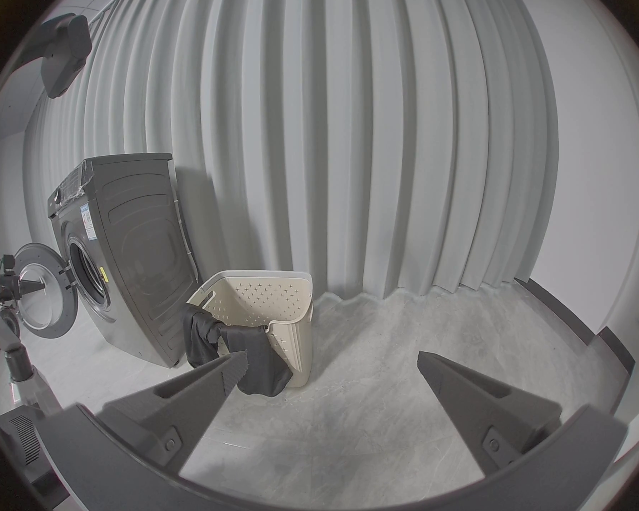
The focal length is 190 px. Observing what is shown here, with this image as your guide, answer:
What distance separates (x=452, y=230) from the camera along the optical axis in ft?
2.870

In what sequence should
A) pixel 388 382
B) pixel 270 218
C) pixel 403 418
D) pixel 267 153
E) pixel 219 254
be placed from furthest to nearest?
pixel 219 254, pixel 270 218, pixel 267 153, pixel 388 382, pixel 403 418

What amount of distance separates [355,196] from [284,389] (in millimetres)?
829

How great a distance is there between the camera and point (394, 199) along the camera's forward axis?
78.7 cm

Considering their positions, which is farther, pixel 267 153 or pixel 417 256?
pixel 417 256

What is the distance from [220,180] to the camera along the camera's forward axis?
761mm

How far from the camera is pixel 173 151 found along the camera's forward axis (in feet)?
2.216

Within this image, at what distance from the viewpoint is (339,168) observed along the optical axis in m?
0.772

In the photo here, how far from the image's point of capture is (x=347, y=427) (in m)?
0.436

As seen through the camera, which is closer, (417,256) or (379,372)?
(379,372)

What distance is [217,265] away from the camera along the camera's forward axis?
999 mm

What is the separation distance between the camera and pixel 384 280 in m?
0.956

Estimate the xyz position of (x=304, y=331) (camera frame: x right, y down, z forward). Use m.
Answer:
(-0.041, 0.206, 0.477)

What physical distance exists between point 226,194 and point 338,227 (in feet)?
1.826

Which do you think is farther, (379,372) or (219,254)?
(219,254)

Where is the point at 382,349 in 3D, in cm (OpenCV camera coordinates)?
(26.9, 40.5, 71.4)

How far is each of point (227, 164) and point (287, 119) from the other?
33.6cm

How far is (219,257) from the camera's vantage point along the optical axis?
99.3cm

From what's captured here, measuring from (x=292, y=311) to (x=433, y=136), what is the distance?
3.264 feet

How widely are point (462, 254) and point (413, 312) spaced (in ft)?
1.428

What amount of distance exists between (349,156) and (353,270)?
1.797ft

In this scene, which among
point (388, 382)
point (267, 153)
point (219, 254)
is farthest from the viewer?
point (219, 254)

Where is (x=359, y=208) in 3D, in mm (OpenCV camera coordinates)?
(184, -219, 826)
